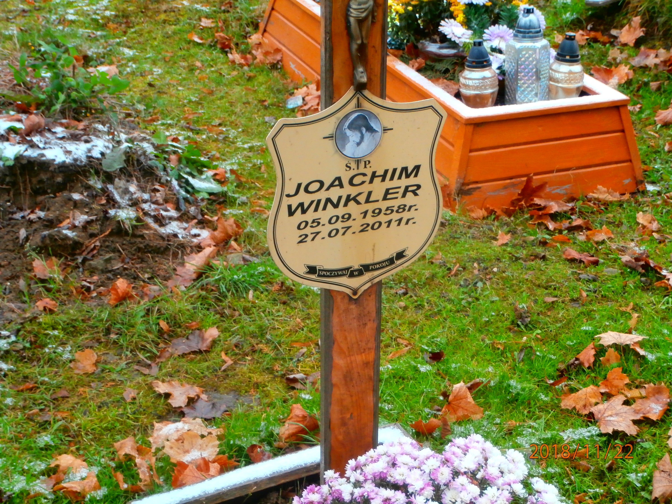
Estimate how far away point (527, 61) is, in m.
3.663
